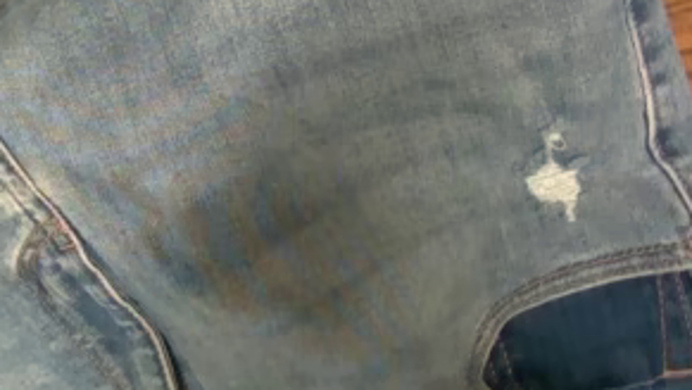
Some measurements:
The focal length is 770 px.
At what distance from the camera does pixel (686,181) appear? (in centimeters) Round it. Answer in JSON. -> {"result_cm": 29}
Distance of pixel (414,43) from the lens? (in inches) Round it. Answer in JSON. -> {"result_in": 11}
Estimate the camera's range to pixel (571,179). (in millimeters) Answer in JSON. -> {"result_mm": 283}
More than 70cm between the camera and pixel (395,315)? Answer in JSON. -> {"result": false}
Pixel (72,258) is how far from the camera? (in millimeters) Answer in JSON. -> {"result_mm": 287}
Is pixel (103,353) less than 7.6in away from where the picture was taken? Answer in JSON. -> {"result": false}
